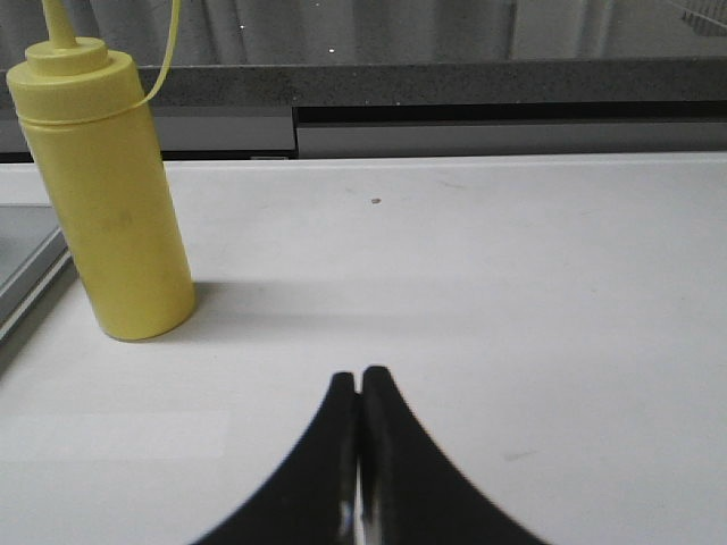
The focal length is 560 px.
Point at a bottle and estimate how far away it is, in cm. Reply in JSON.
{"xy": [106, 187], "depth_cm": 29.3}
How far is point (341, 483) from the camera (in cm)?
7.3
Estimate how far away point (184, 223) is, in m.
0.48
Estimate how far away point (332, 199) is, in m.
0.50
